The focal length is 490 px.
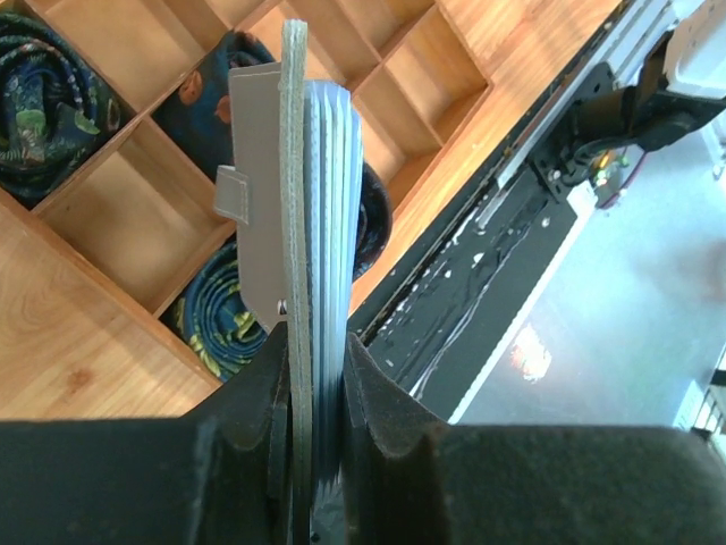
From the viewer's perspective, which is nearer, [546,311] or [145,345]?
[145,345]

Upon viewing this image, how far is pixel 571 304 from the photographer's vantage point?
0.577 metres

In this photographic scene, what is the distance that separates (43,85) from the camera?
0.754ft

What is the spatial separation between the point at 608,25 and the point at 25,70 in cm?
67.0

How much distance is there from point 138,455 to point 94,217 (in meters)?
0.309

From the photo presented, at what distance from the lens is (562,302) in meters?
0.568

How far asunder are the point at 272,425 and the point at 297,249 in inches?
1.43

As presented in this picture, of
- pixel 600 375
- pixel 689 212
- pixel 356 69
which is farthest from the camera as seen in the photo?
pixel 689 212

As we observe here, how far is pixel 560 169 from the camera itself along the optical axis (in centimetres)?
56.5

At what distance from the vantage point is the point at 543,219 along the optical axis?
1.812 ft

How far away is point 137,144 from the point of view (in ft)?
1.002

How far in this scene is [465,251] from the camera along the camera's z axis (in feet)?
1.597

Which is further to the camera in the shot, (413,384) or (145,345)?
(413,384)

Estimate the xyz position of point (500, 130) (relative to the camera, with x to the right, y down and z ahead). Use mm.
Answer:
(141, -147, 519)

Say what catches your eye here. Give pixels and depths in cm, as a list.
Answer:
- card holder (295,159): 9.5 cm

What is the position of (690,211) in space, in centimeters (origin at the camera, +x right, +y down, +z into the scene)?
(47.7, -8.9, 75.0)

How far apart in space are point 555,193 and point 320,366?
1.697 feet

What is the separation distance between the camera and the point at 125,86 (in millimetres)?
308
